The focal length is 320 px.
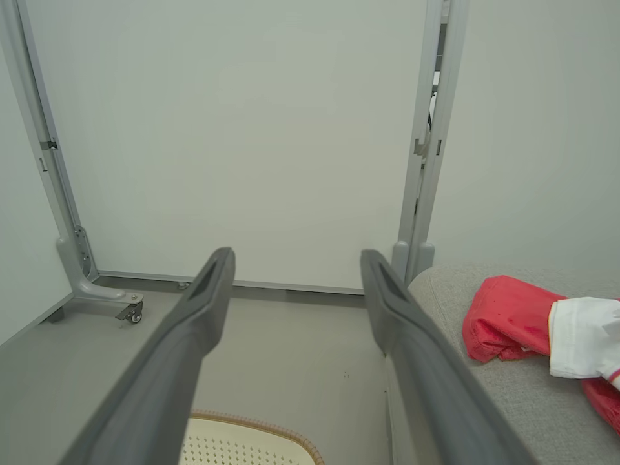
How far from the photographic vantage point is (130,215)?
0.91 meters

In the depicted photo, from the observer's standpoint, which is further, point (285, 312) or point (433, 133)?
point (285, 312)

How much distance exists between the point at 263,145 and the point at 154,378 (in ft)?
2.57

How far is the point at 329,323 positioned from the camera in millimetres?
907

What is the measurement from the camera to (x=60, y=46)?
0.73m

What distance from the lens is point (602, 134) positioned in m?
0.72

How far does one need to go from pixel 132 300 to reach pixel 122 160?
1.312 ft

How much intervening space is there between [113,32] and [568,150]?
3.599 feet

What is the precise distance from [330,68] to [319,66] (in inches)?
1.06

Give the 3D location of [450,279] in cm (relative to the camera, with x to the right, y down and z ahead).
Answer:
(21.2, 7.1, 49.7)

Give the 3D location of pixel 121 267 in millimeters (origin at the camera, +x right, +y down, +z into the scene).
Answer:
(-618, 114, 985)

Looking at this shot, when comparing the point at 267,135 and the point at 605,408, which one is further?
the point at 267,135

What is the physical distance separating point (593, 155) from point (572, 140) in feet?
0.20

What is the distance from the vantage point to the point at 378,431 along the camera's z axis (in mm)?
617

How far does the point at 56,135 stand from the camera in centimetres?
82.0

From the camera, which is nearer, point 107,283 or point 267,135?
point 267,135

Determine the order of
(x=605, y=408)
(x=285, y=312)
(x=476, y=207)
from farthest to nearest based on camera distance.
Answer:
(x=285, y=312), (x=476, y=207), (x=605, y=408)

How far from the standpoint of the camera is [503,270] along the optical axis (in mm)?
498

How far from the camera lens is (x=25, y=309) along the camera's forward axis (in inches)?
28.44

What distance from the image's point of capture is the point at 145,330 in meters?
0.86

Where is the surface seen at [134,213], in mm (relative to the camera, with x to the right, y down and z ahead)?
(-526, -56, 904)

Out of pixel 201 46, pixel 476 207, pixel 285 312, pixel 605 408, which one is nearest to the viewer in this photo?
pixel 605 408

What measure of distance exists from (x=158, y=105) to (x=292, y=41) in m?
0.37
